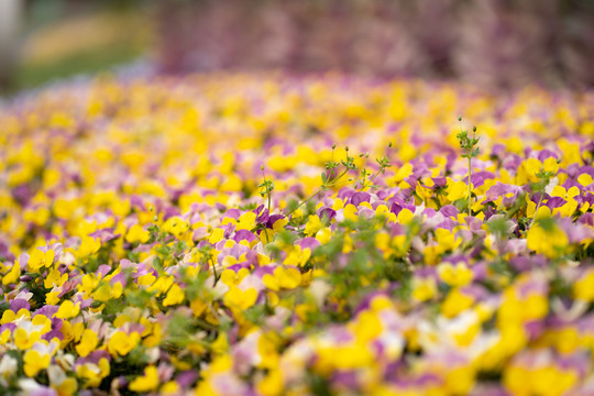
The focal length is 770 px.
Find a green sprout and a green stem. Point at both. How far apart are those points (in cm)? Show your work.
Green sprout: at (468, 152), depth ~ 72.7 cm
Green stem: at (318, 191), depth ~ 68.9 cm
Difference in the image plane ~ 14.7 cm
Depth difference = 72.7 - 68.9 = 3.8 cm
Distance = sqrt(difference in the image plane**2 + depth difference**2) = sqrt(14.7**2 + 3.8**2) = 15.2 cm
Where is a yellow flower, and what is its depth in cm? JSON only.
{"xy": [283, 278], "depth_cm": 61.0}
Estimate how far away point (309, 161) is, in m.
0.939
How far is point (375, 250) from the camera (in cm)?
59.5
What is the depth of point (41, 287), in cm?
71.6
